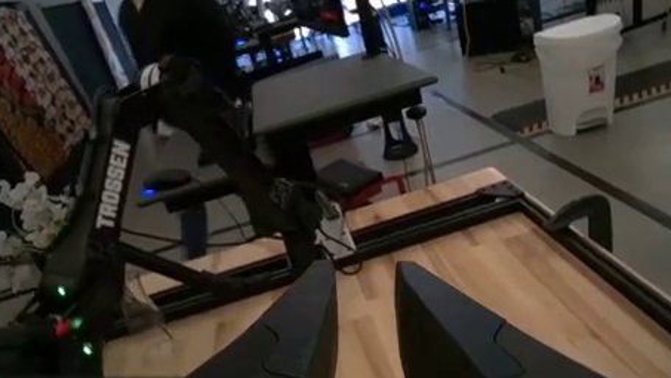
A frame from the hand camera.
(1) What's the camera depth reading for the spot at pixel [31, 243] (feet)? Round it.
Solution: 2 ft.
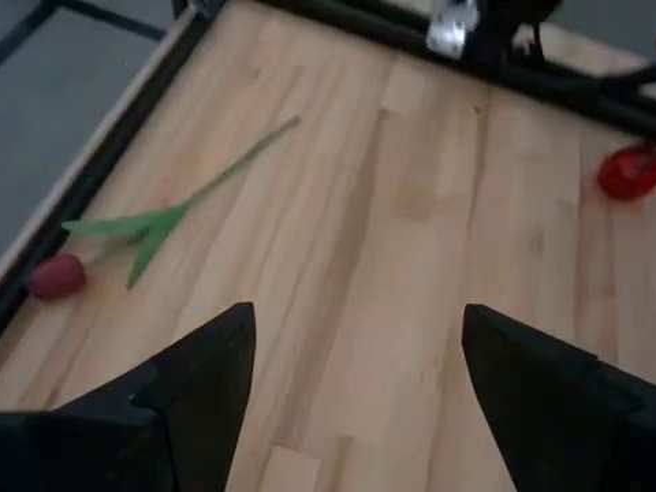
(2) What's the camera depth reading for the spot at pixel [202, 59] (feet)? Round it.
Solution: 2 ft.
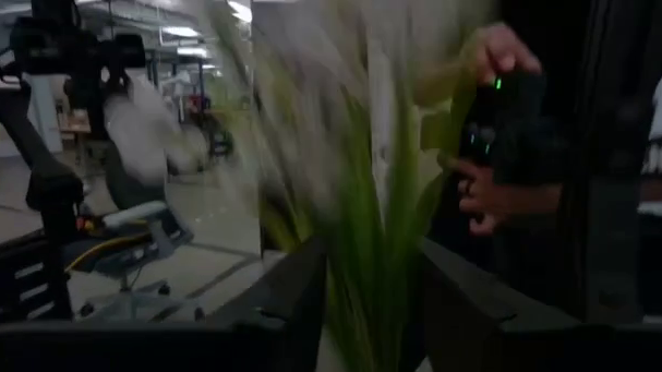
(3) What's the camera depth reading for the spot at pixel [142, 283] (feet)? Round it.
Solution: 7 ft.
